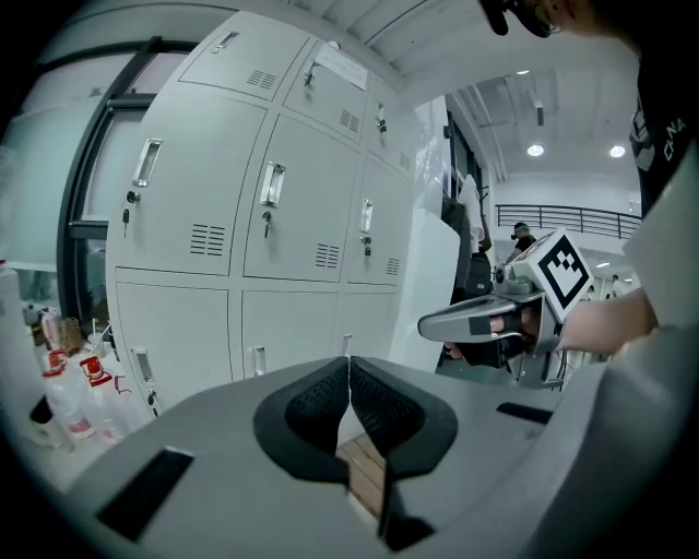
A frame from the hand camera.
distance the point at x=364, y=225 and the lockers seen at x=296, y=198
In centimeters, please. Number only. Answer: 23.5
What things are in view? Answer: Lockers, keys, bottles, grippers, people, a railing
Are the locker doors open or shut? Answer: Shut
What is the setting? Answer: It is an indoor room with a high white ceiling and an upper level behind a railing.
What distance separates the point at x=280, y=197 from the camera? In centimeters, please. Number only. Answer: 36.2
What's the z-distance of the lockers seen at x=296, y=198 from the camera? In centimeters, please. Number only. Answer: 38.6
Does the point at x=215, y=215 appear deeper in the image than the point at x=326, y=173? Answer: no
